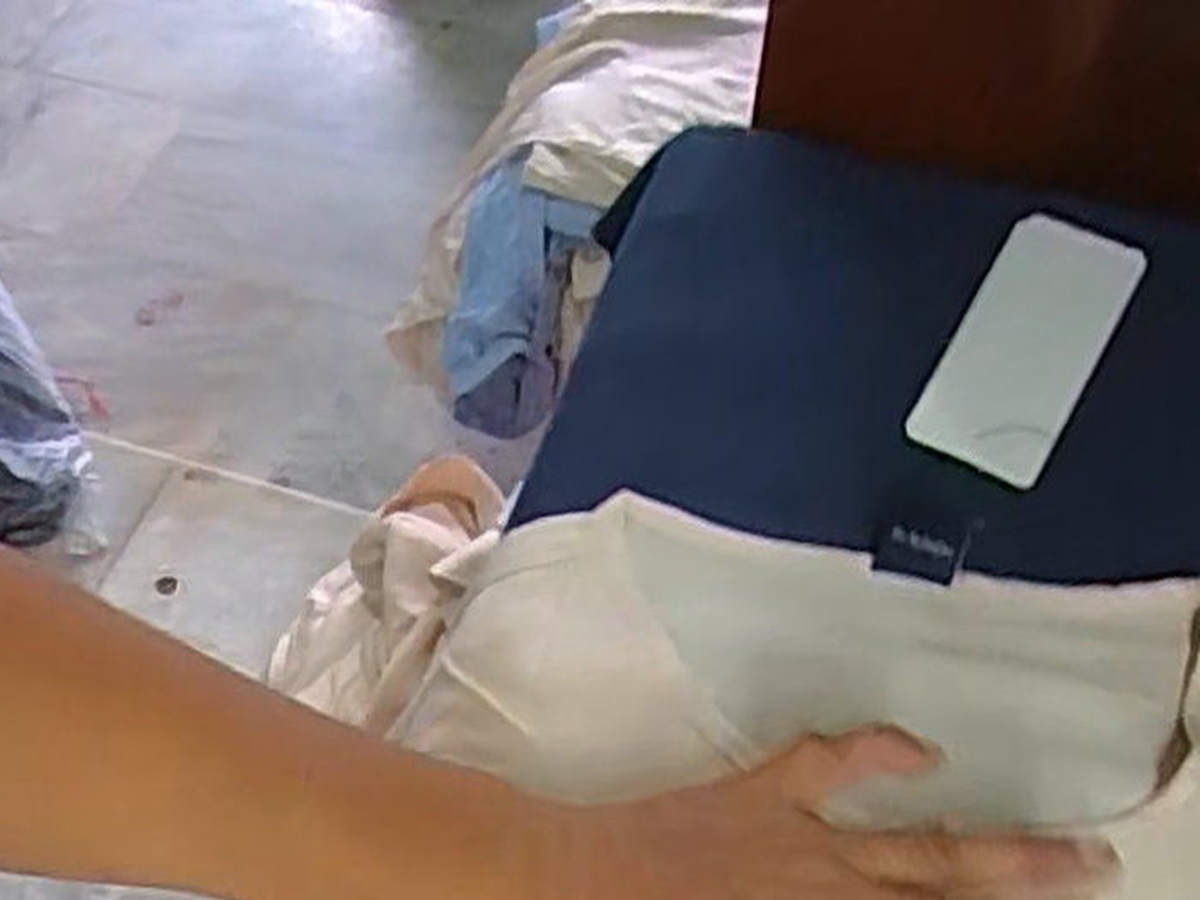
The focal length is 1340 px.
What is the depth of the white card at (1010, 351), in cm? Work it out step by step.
Edge pixels: (1092, 230), (968, 466)
Actual size ≈ 9.5 cm
Apparent size = sqrt((1092 - 968)^2 + (466 - 230)^2) = 267 px
Distance from the camera = focal length * actual size / apparent size = 1340 * 9.5 / 267 = 47.7 cm
